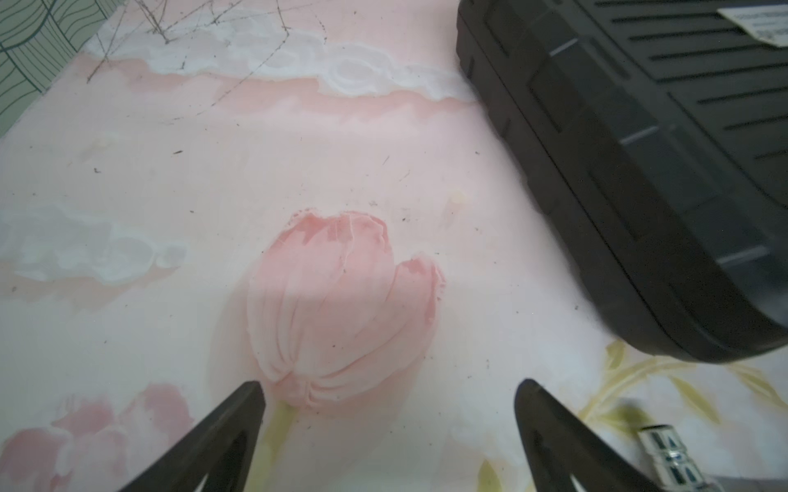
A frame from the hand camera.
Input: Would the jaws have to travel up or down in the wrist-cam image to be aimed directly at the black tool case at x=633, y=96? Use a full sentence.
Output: In the wrist camera frame, the gripper points at the black tool case at x=633, y=96 by going up.
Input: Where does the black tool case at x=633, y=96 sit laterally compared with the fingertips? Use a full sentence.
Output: To be in line with the black tool case at x=633, y=96, the fingertips should slide 0.118 m to the right.
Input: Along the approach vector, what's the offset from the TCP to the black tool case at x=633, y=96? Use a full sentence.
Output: Ignoring sideways offset, the black tool case at x=633, y=96 is ahead of the fingertips along the gripper's axis by 0.086 m.
